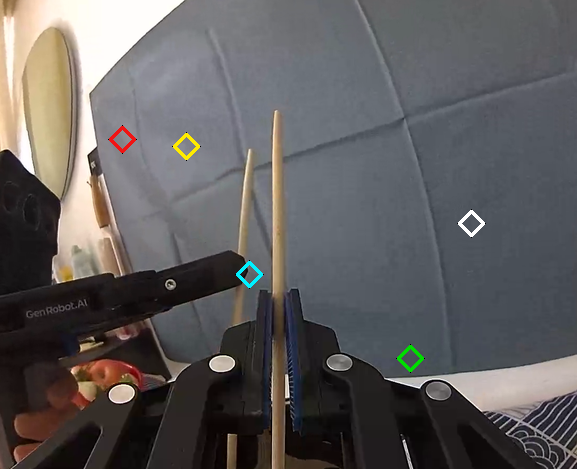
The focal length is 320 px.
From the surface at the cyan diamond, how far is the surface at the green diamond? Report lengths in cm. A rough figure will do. 24 centimetres.
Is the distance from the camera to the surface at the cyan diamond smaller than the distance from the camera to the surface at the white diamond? No.
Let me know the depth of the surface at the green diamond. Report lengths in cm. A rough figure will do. 36 centimetres.
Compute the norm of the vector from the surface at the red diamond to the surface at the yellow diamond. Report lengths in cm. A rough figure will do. 19 centimetres.
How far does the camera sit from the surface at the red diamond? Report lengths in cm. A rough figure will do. 54 centimetres.
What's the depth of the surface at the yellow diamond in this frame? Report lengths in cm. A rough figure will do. 45 centimetres.
